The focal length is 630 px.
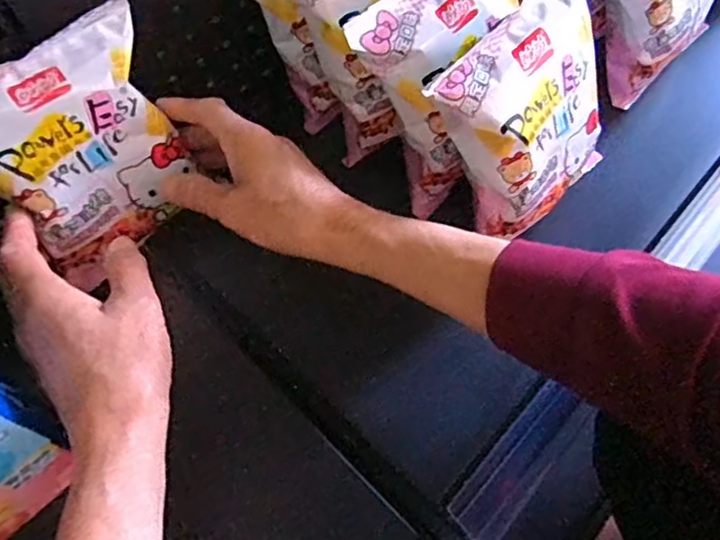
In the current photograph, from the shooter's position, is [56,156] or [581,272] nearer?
[581,272]

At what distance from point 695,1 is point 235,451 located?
0.600 m

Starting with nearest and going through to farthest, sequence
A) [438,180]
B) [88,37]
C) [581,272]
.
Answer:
[581,272] < [88,37] < [438,180]

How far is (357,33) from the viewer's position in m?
0.362

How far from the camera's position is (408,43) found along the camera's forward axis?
37.0cm

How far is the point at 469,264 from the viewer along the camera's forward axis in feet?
1.127

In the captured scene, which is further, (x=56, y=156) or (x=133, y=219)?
(x=133, y=219)

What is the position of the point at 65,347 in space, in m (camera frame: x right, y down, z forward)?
(-0.146, 0.036, 0.351)

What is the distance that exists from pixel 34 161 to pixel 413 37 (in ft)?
0.773

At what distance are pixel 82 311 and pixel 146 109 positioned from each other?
13.7 centimetres

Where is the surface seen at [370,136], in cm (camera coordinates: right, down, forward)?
(1.0, -10.5, 48.2)

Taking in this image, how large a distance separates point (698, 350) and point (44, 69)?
39.1 cm

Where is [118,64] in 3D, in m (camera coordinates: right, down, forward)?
(-0.146, -0.129, 0.397)

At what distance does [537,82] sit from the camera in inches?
14.07

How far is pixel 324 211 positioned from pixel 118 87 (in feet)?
0.496

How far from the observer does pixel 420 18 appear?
37.4 cm

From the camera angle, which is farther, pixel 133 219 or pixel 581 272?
pixel 133 219

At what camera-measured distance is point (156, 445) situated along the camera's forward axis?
1.131 feet

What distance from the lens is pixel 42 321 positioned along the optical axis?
14.06 inches

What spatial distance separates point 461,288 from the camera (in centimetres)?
34.9

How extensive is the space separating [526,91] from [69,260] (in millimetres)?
319

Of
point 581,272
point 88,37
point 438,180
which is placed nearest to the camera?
point 581,272

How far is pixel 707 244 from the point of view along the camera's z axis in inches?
18.47
